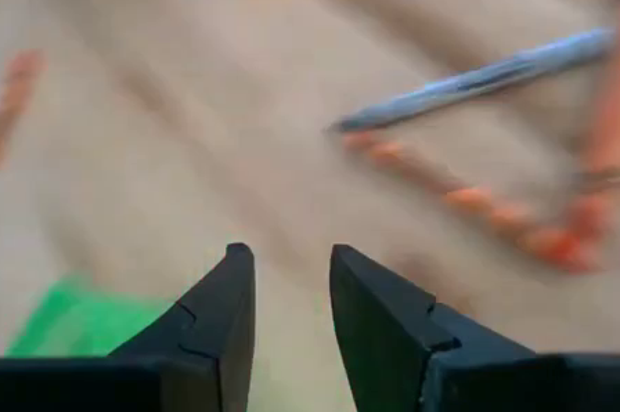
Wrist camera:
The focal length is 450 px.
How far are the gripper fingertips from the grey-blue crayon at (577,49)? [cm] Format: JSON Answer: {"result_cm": 11.9}
